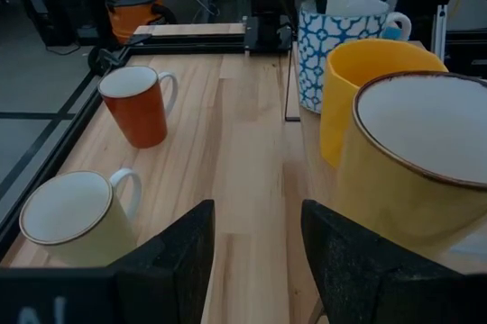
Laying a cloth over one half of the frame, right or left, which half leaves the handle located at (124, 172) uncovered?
Right
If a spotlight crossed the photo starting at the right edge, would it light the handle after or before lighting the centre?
After
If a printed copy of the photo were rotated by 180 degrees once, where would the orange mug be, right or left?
Right
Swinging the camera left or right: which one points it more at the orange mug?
Left
